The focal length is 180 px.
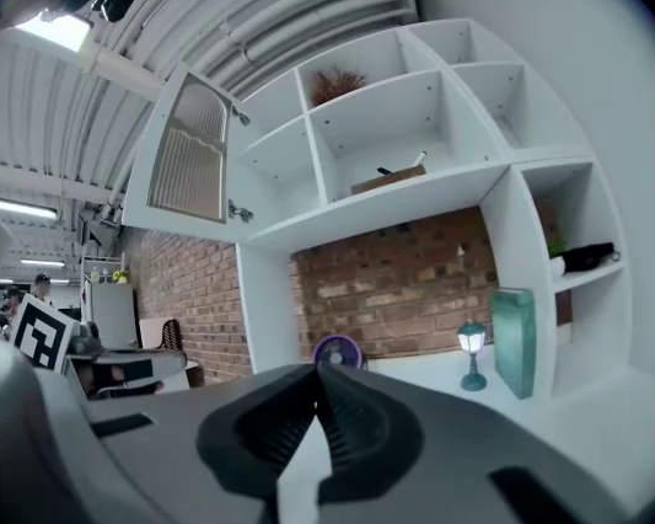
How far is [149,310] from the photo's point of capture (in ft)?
4.582

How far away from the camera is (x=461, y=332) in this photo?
40.7cm

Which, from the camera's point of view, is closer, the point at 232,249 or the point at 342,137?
the point at 342,137

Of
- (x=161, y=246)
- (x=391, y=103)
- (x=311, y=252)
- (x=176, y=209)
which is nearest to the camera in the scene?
(x=176, y=209)

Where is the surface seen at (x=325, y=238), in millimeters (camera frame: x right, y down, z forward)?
(-8, -79, 609)

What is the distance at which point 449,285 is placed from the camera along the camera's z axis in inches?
22.06

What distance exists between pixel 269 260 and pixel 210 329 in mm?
736

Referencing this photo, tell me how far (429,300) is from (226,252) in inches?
39.26

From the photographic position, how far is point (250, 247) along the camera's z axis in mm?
541

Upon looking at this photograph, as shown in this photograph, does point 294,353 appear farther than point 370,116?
Yes

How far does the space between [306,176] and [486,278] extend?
0.754 meters

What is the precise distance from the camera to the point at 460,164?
18.70 inches

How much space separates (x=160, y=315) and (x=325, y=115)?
75.79 inches

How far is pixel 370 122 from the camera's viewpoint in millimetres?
513

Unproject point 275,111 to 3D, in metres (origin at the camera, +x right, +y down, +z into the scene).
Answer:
(-0.220, -0.676, 0.685)

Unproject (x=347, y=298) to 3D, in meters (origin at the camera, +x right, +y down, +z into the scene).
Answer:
(0.074, 0.135, 0.682)

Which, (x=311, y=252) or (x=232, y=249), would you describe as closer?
(x=311, y=252)

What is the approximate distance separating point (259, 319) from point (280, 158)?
0.555m

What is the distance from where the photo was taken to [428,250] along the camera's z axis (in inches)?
23.42

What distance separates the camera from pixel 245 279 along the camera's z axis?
19.51 inches

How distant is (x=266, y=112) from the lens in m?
0.678

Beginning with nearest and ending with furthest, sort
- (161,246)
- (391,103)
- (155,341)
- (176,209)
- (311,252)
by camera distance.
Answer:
(176,209)
(391,103)
(311,252)
(155,341)
(161,246)

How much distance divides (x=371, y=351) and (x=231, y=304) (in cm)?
73.9
